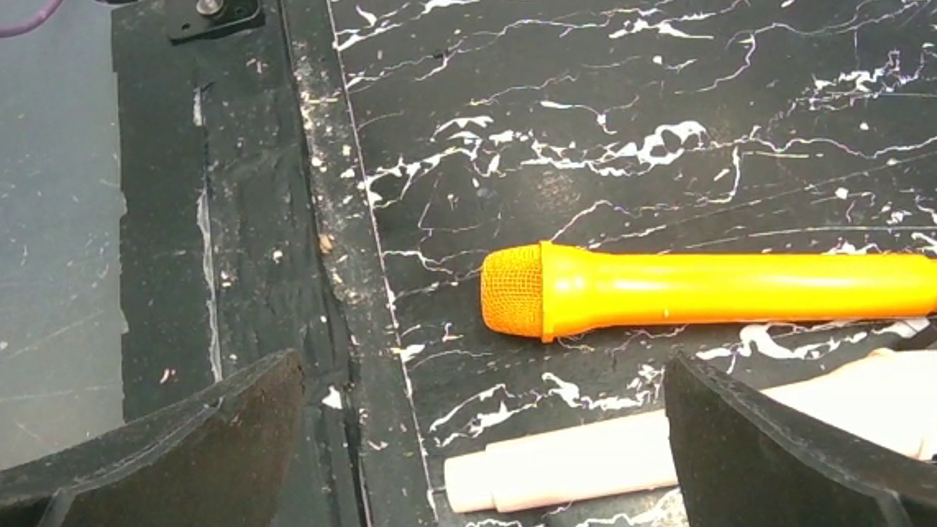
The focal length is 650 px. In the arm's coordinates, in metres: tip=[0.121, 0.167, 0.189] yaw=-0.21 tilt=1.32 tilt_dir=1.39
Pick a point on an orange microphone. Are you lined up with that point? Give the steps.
Orange microphone: pixel (545, 291)
Where the gripper would land if lowered vertically: (519, 475)
Gap right in the picture ≈ 0.014 m
Gap up in the picture ≈ 0.079 m
Picture right, in the arm's axes = (cos(yaw), sin(yaw)) = (cos(-0.21), sin(-0.21)) = (0.978, -0.208)
Picture up, in the arm's axes = (-sin(yaw), cos(yaw)) = (0.208, 0.978)
Move = gap right × picture right + gap up × picture up = 0.014 × (0.978, -0.208) + 0.079 × (0.208, 0.978) = (0.030, 0.074) m
Goal = tip + move = (0.121, 0.167) + (0.030, 0.074) = (0.151, 0.241) m
Length of the move = √(0.030² + 0.074²) = 0.080 m
Lined up (within 0.02 m)? 0.080 ≥ 0.02, so no
